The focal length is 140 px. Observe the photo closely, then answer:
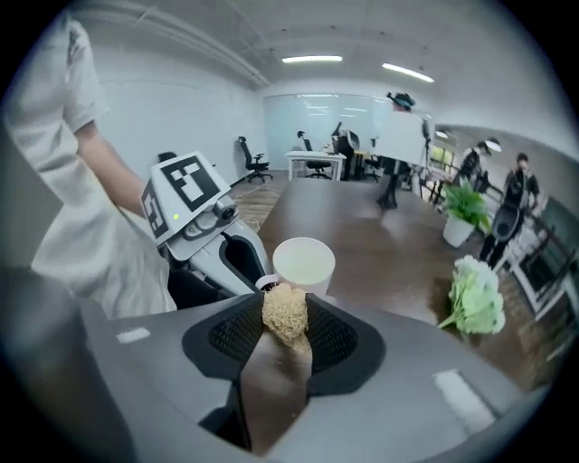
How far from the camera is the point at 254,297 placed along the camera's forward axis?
9.9 cm

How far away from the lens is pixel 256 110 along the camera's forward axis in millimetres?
3101

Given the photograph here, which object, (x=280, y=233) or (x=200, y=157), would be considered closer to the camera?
(x=200, y=157)

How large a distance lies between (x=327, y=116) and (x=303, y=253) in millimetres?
4327

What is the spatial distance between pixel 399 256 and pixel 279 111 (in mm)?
4563

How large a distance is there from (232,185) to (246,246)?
315.0cm

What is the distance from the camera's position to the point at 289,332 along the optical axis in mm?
89

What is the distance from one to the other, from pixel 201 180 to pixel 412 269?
0.428 m

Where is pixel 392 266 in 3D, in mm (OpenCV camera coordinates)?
(236, 89, 260)

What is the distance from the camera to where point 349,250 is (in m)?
0.310

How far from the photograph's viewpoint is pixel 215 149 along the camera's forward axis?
2.230 metres

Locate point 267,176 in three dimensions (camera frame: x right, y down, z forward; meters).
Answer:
(-0.567, -1.393, 3.616)

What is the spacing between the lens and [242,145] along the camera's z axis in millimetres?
2809

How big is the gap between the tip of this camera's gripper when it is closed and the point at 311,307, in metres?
0.029

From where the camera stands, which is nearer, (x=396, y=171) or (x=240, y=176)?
(x=396, y=171)

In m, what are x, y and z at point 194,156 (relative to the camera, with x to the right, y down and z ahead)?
(-0.105, -0.079, 0.127)

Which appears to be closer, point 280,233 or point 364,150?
point 280,233

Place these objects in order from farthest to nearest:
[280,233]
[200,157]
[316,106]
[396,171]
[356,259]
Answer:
[316,106] > [396,171] > [280,233] > [356,259] > [200,157]

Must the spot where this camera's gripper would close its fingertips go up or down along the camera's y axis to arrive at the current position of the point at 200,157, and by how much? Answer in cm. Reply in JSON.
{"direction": "up", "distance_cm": 13.4}

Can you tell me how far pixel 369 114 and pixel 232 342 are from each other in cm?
467.0

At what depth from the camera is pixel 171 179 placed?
0.328ft

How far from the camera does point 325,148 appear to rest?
2025 mm

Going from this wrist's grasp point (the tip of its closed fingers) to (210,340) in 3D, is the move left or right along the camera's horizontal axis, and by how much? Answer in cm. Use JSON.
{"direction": "left", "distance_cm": 2.7}

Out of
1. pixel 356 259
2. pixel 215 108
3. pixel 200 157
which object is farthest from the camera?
pixel 215 108

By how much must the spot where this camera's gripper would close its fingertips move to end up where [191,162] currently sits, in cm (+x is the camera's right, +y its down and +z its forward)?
(-9.7, -12.3, 1.5)

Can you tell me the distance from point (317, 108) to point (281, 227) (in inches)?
167.47

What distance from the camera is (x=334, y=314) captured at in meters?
0.067
